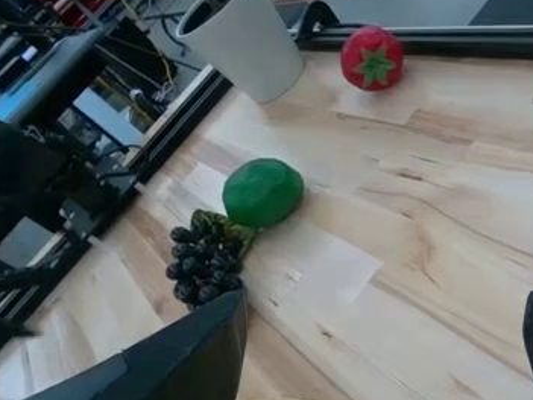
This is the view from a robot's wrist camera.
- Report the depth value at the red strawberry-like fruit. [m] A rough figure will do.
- 0.51 m.
